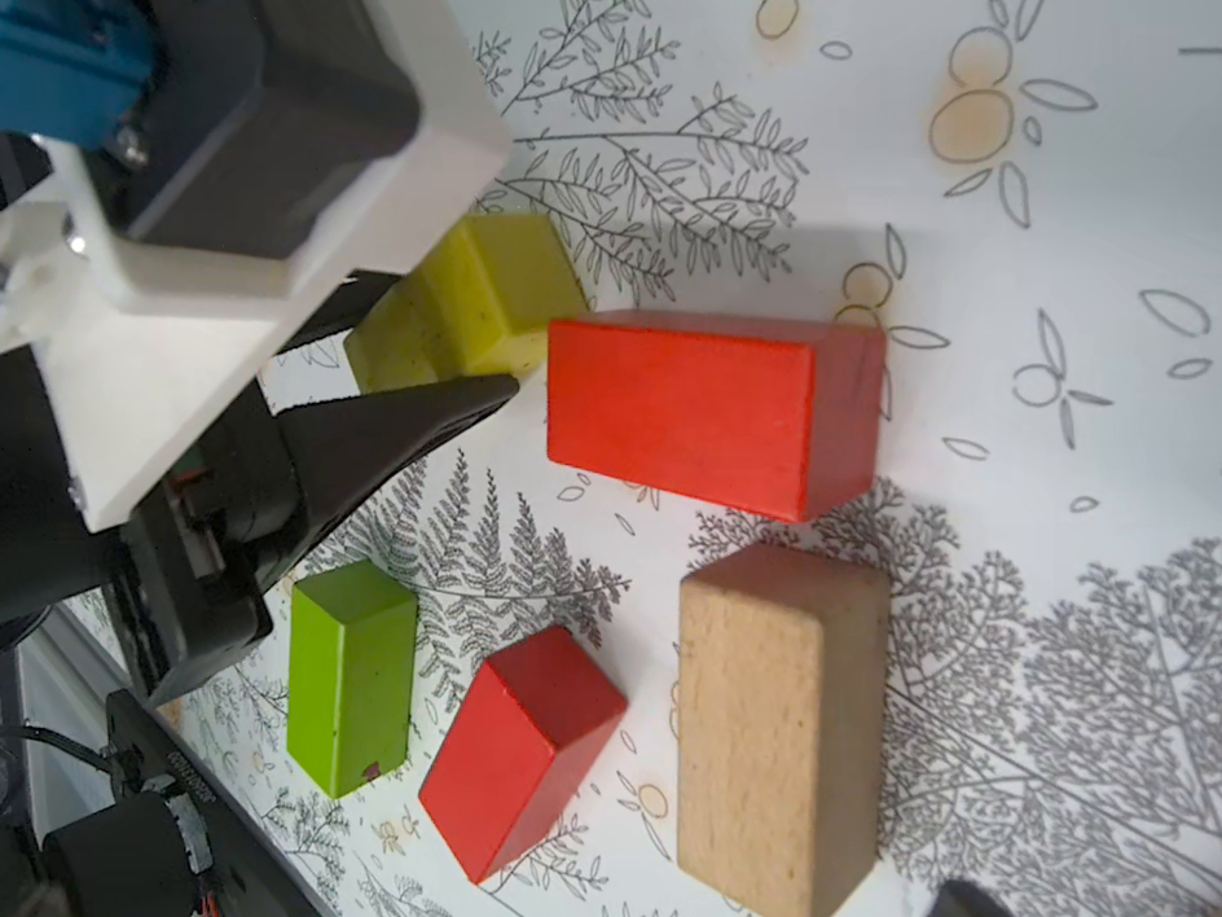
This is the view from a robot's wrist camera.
Query: Does the width of the green block seen at x=348, y=711 exceed 1 inch?
Result: yes
